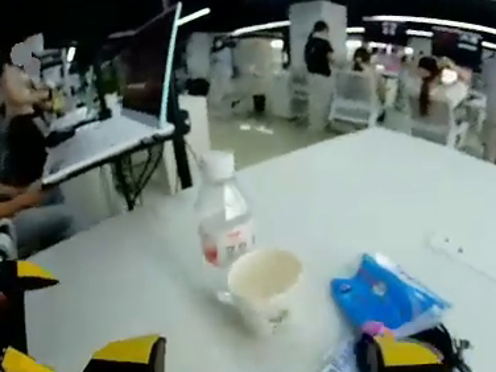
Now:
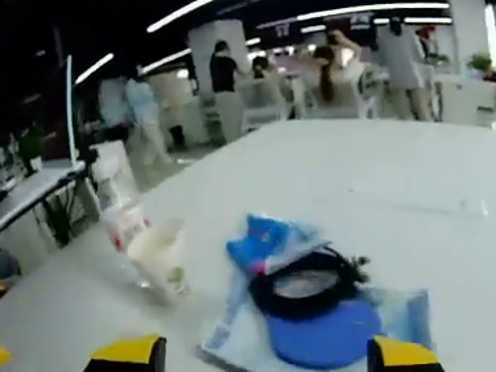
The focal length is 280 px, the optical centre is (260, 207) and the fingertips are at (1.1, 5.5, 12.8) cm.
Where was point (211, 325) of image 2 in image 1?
out of view
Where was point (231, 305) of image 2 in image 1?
[334, 365]
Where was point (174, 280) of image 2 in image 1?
[276, 320]
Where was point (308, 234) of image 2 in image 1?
[427, 302]
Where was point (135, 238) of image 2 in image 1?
[238, 258]
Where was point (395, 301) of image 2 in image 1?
out of view
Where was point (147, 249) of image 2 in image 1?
[252, 280]
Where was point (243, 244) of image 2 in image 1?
[351, 288]
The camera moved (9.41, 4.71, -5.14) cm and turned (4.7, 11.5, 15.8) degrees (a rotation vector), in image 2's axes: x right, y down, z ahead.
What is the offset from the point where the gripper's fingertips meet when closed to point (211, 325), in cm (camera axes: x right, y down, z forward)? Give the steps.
Match in image 1: out of view, so can't triangulate
Depth ≈ 28.0 cm
Right of the camera ≈ -5.2 cm
Down from the camera ≈ 12.6 cm
Offset = (right, down, depth) − fingertips = (-5.2, 12.6, 28.0) − (1.1, 5.5, 12.8) = (-6.3, 7.1, 15.2) cm
If I closed now, would that point be between the fingertips? no
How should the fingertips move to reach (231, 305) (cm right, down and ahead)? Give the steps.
Match in image 1: (334, 365)
Lens distortion: too large to triangulate
Depth ≈ 27.6 cm
Right of the camera ≈ -3.0 cm
Down from the camera ≈ 10.1 cm
Offset = (right, down, depth) − fingertips = (-3.0, 10.1, 27.6) − (1.1, 5.5, 12.8) = (-4.1, 4.6, 14.8) cm
If I closed now, would that point be between the fingertips? no
